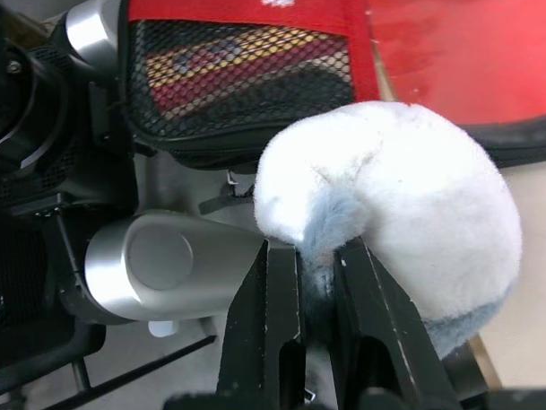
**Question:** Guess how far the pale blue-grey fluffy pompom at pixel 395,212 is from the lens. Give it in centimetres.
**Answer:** 9.2

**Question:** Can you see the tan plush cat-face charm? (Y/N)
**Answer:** N.

